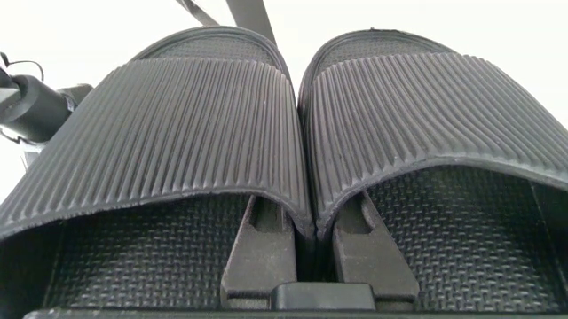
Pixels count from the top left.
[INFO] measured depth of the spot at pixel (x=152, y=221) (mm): 98
